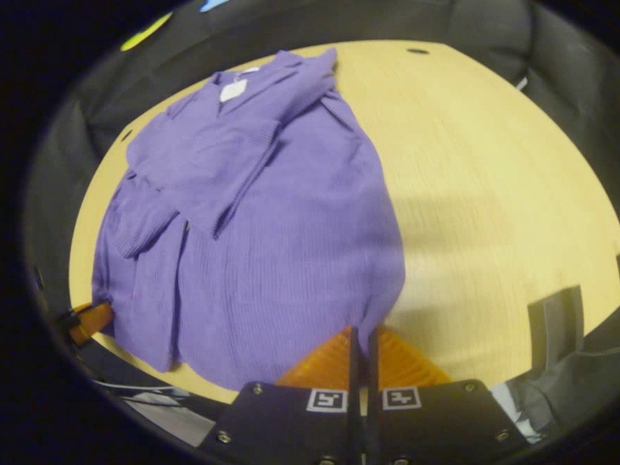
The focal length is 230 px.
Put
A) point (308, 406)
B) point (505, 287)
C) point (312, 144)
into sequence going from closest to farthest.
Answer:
point (308, 406) < point (505, 287) < point (312, 144)

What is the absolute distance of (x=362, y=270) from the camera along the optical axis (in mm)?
132

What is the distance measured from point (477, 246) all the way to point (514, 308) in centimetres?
5.9

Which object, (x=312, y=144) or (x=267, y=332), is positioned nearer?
(x=267, y=332)

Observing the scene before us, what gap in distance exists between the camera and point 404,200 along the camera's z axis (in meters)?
0.151

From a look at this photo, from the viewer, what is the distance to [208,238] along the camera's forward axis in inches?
6.25

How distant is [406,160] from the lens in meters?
0.164

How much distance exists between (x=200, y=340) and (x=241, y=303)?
0.050m

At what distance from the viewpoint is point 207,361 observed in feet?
0.415

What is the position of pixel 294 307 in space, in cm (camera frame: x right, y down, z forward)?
(-1.0, 5.0, 13.1)

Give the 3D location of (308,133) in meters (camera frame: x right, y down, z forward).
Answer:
(-0.005, -0.098, 0.185)

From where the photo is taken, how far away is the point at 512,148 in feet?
0.489

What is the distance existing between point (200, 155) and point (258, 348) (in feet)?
0.606

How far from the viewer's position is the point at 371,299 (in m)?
0.126

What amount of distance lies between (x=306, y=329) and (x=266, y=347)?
0.030m

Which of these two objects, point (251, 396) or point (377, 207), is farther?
point (377, 207)

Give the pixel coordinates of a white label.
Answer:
(234, 90)

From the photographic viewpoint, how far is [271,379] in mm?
114
